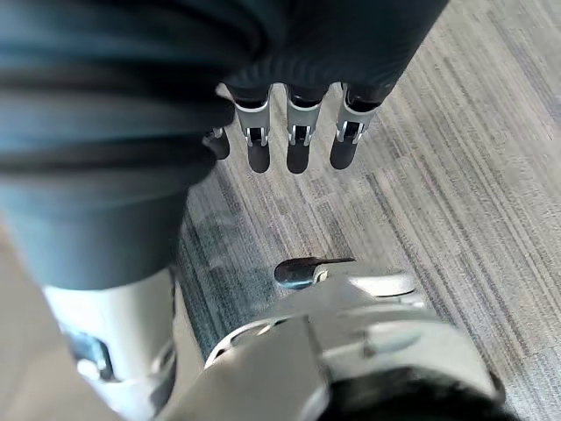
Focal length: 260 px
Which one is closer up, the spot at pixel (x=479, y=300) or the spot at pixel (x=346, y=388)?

The spot at pixel (x=346, y=388)

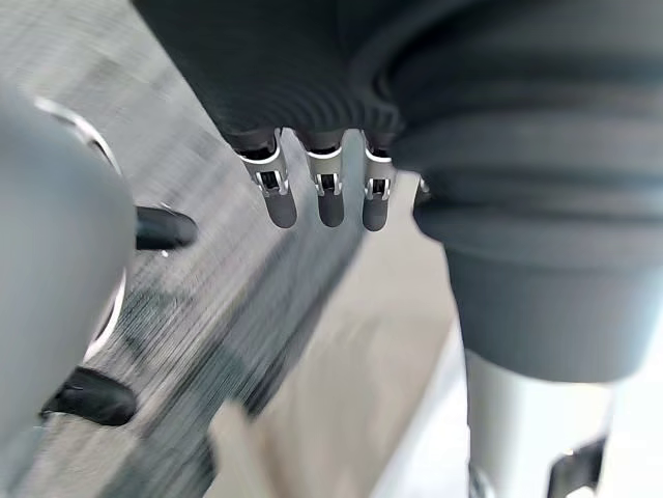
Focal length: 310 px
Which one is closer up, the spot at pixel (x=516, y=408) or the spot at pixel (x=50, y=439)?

The spot at pixel (x=516, y=408)

